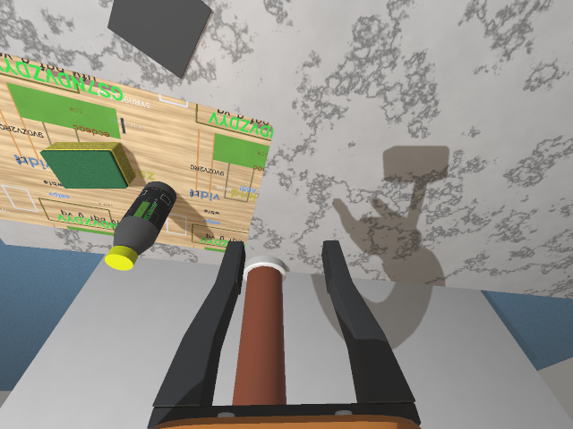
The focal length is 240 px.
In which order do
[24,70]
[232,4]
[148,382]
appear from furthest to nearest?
[148,382], [24,70], [232,4]

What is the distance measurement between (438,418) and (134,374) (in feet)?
2.536

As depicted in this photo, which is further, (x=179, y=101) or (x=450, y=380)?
(x=450, y=380)

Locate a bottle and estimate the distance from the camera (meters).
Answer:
(141, 225), 0.304 meters

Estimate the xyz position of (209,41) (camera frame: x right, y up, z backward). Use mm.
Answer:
(-82, 184, -259)

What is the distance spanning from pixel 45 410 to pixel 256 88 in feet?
2.487

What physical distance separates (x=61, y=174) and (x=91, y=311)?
0.520m

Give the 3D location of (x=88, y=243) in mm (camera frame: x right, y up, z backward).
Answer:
(-369, -54, -456)

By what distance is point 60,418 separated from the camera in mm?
503

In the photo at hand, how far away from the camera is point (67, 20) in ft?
0.802

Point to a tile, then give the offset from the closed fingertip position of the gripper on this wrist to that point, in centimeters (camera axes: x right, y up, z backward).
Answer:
[161,29], offset (-12.5, 20.9, -10.3)

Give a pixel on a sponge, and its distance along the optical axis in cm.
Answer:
(89, 164), 31.6 cm

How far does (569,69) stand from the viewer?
0.287 meters

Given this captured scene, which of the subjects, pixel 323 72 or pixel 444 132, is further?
pixel 444 132

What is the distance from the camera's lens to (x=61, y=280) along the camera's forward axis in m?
1.740

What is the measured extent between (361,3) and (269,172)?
8.54 inches

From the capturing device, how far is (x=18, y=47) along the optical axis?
25.8cm

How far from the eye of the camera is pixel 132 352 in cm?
61.3

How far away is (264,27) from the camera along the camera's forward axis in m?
0.253

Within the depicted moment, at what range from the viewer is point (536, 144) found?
0.349 meters
